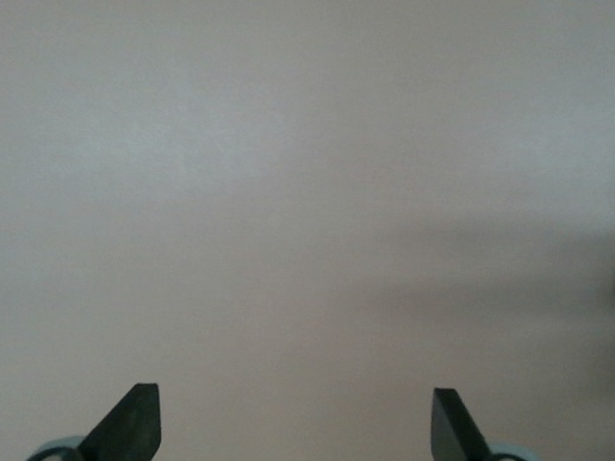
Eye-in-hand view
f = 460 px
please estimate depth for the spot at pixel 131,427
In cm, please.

Maybe 13.1 cm.

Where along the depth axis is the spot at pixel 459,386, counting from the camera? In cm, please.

I'd say 61.1 cm.

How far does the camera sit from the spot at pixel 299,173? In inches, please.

The camera is 23.4 in from the spot at pixel 299,173.

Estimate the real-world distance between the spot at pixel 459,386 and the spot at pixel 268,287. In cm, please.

Just about 29.0 cm.

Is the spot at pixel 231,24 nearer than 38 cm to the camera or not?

no

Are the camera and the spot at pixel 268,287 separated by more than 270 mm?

yes

